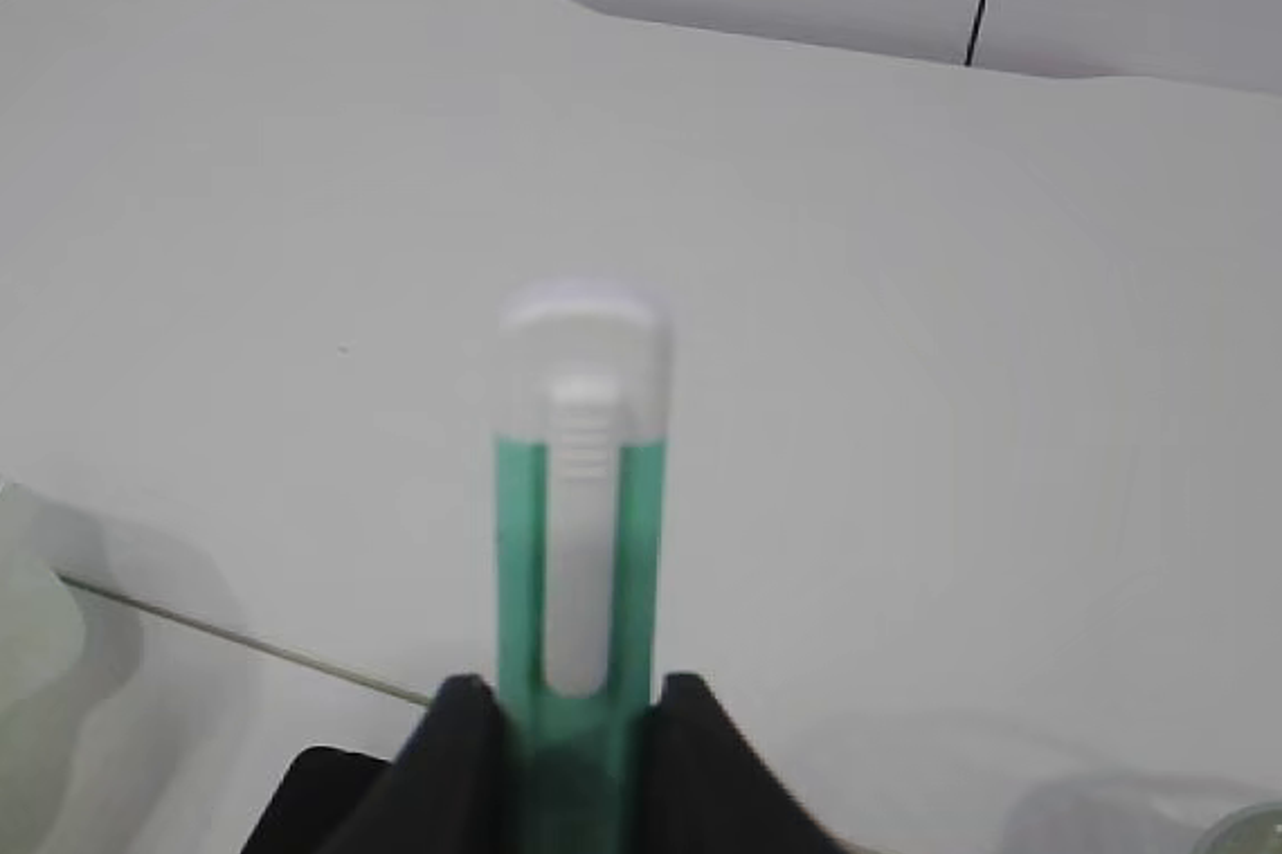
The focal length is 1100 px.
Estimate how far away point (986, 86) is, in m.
0.694
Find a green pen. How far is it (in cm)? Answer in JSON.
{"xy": [583, 360], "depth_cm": 8.8}
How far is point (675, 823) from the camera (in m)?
0.096
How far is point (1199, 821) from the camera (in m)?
0.338
